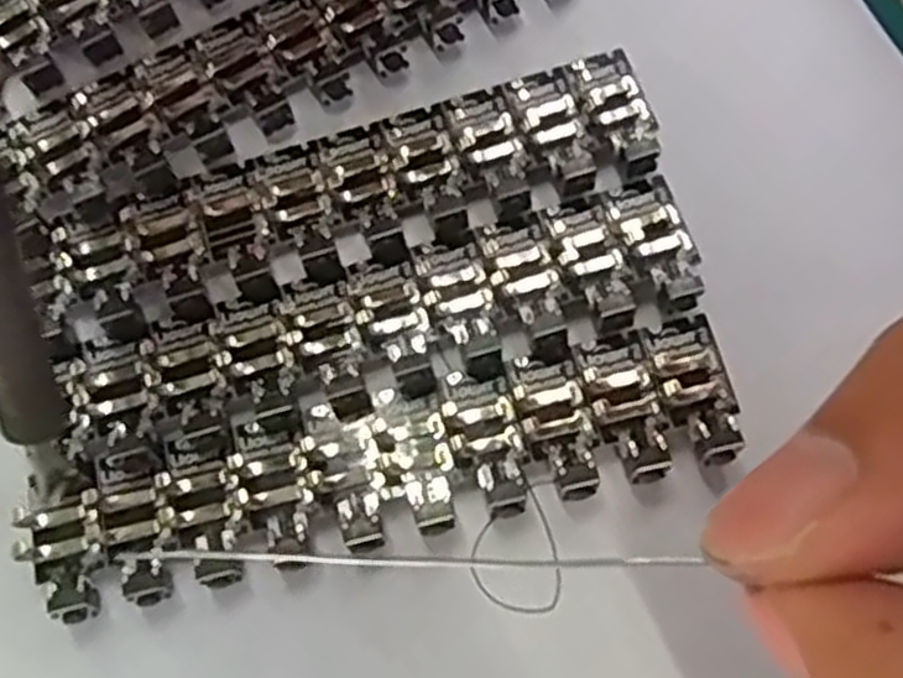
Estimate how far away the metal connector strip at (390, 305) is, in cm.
15.4
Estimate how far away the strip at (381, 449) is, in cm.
14.7
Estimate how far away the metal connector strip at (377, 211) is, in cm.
15.9
